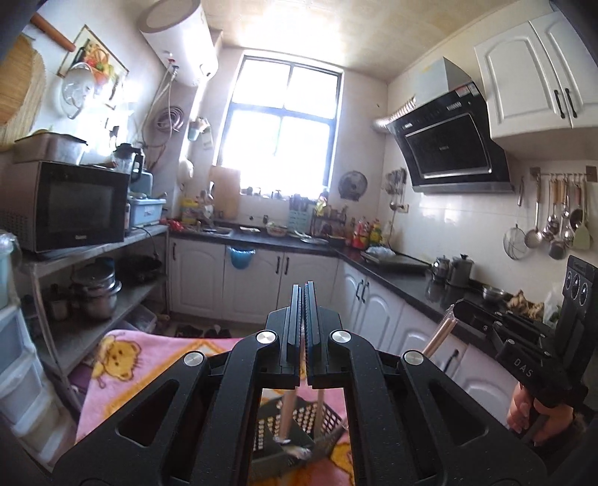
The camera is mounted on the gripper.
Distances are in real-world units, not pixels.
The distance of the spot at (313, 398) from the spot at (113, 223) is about 84 cm.
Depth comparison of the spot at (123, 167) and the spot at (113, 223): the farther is the spot at (123, 167).
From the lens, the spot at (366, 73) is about 206 cm away.
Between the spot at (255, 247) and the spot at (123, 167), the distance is 99 cm.
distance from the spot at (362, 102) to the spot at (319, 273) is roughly 186 cm
